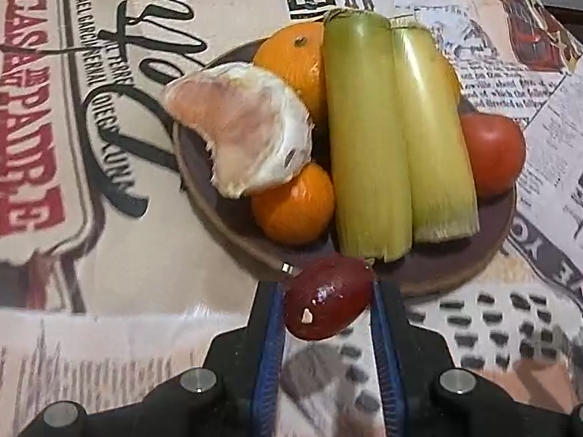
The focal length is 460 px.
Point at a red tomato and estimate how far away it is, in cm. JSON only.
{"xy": [493, 151], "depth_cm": 22.9}
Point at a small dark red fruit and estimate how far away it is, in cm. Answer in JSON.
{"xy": [327, 296], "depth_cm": 11.5}
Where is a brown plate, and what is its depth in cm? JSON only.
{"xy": [448, 270], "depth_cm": 20.8}
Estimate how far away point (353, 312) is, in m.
0.12
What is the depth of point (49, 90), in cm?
25.5
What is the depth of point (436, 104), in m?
0.21
